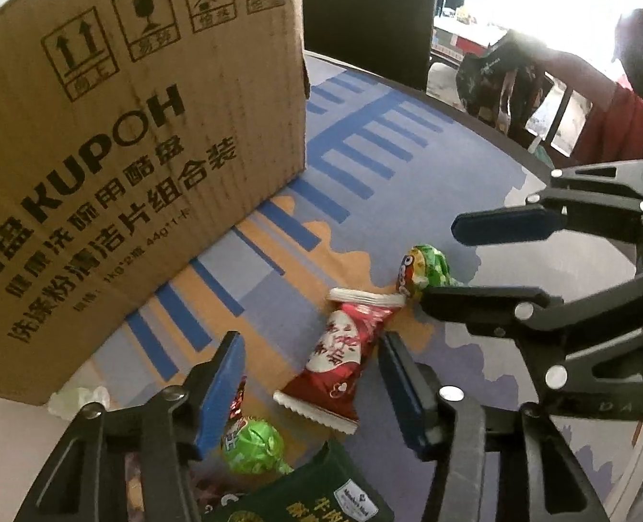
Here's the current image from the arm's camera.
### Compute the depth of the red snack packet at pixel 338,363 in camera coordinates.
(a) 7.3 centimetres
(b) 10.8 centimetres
b

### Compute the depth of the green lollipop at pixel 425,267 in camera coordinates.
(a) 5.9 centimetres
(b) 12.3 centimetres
b

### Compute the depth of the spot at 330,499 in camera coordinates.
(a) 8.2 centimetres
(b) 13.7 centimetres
a

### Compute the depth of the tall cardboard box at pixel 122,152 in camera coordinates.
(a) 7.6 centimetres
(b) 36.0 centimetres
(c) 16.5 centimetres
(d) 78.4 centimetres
a

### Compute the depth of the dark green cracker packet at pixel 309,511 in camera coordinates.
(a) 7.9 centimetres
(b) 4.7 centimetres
a

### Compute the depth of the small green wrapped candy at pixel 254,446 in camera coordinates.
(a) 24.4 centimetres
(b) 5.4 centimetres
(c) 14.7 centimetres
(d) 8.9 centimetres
d

